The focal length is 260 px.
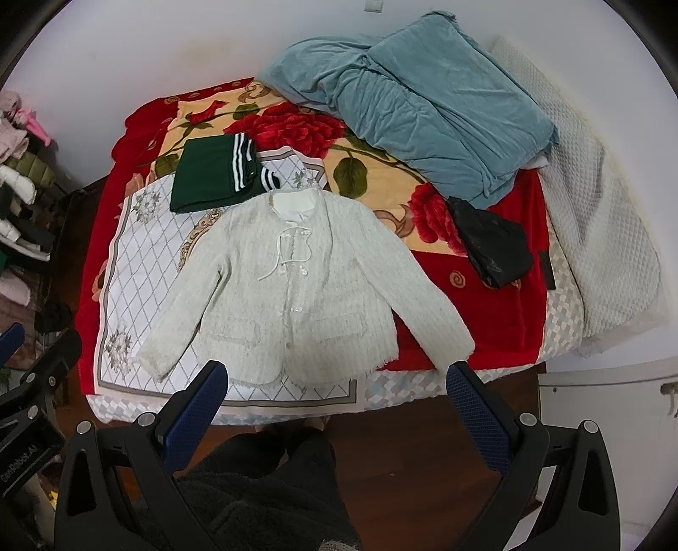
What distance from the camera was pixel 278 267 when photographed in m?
0.70

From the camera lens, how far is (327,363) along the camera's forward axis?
622 mm

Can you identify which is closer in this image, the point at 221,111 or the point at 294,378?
the point at 294,378

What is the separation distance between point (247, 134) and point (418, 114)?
602 mm

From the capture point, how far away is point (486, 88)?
60.3cm

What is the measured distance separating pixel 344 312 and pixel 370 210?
31.6cm

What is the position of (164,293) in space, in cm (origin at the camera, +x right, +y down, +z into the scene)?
(-52.2, 3.2, 65.3)

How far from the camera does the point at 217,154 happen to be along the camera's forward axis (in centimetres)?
72.0

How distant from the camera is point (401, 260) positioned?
28.20 inches

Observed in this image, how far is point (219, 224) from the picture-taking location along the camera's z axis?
711mm

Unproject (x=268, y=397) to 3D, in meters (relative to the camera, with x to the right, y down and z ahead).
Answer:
(-0.176, 0.291, 0.596)

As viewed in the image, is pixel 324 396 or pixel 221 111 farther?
pixel 221 111

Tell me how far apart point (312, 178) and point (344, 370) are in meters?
0.59

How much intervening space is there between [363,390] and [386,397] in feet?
0.22

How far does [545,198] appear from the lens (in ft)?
2.69

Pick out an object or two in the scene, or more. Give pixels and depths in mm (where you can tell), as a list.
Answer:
- black bag [491, 241]: 724 mm
- white cabinet [606, 407]
- crumpled blue quilt [428, 98]: 685 mm
- red floral blanket [487, 296]: 707 mm

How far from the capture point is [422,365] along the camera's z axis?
0.64 metres
